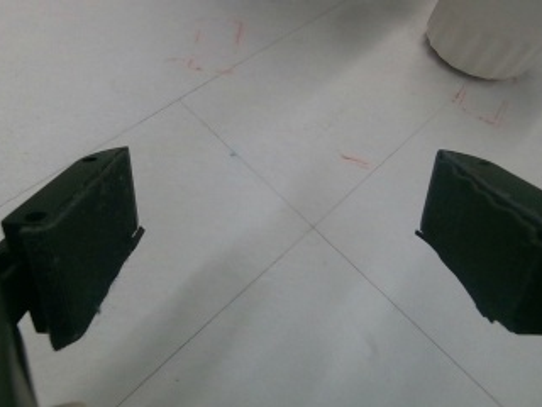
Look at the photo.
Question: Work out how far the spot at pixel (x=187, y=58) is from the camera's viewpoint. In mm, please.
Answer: 193 millimeters.

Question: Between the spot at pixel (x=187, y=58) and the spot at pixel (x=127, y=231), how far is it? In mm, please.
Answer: That's roughly 131 millimeters.

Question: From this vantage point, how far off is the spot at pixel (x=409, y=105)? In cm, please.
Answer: About 19.7 centimeters from the camera.

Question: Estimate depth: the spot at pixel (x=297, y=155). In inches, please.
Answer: It's roughly 6.8 inches from the lens.

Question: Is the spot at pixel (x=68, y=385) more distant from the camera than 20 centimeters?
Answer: Nope.

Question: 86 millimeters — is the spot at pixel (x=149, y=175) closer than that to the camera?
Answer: Nope.

